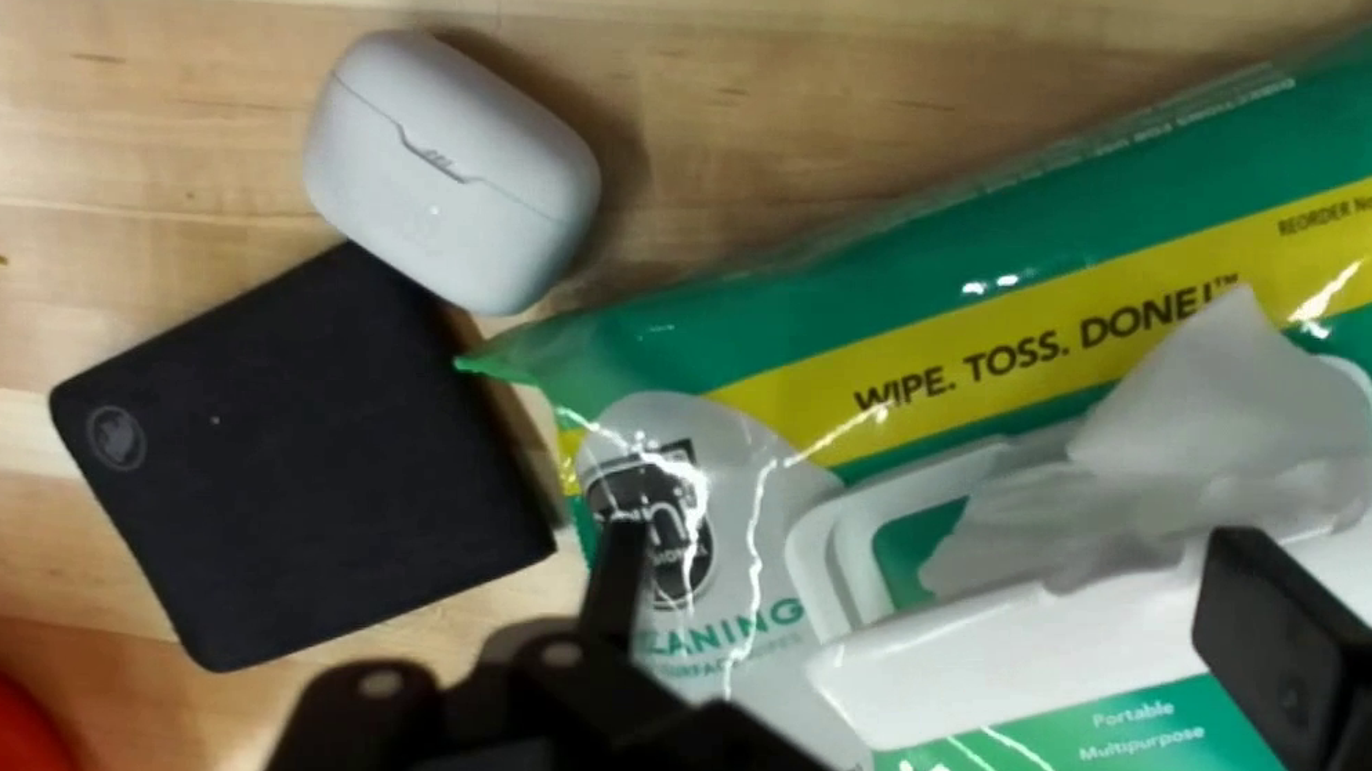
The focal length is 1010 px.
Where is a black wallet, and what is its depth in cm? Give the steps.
Pixel: (286, 441)
Edges: (221, 307), (376, 620)
Apparent size = sqrt((376 - 221)^2 + (620 - 307)^2) = 349 px
Actual size ≈ 8.9 cm
Depth = focal length * actual size / apparent size = 1010 * 8.9 / 349 = 25.8 cm
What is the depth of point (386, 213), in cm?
22.0
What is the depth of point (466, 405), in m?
0.251
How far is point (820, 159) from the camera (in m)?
0.230
